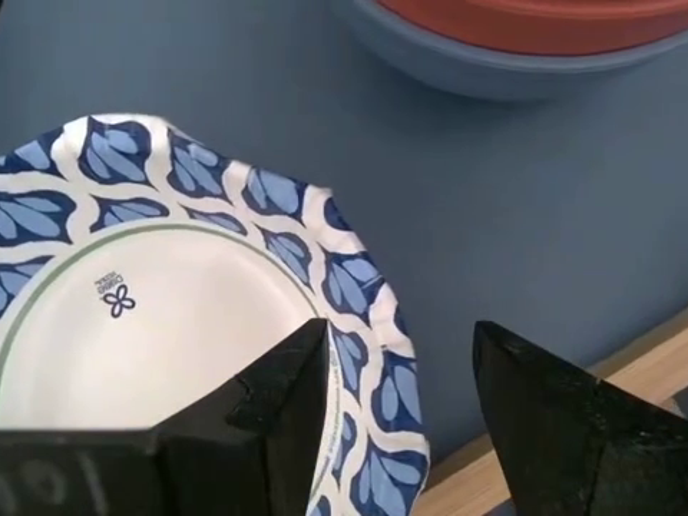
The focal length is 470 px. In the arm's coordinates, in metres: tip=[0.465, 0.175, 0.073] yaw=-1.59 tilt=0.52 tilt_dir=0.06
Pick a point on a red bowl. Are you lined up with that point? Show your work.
Red bowl: at (541, 27)
Spot straight below the gripper: (396, 337)
Gap right in the picture: about 0.031 m
Gap up in the picture: about 0.069 m
Picture right, in the arm's axes = (cos(yaw), sin(yaw)) = (cos(-1.59), sin(-1.59)) = (-0.019, -1.000)
Picture up, in the arm's axes = (-sin(yaw), cos(yaw)) = (1.000, -0.019)
Move = gap right * picture right + gap up * picture up = 0.031 * (-0.019, -1.000) + 0.069 * (1.000, -0.019) = (0.068, -0.032) m
New position = tip + move = (0.465, 0.175) + (0.068, -0.032) = (0.533, 0.143) m
Length of the move = sqrt(0.068^2 + (-0.032)^2) = 0.075 m
Lined up (within 0.02 m)? 0.075 >= 0.02, so no
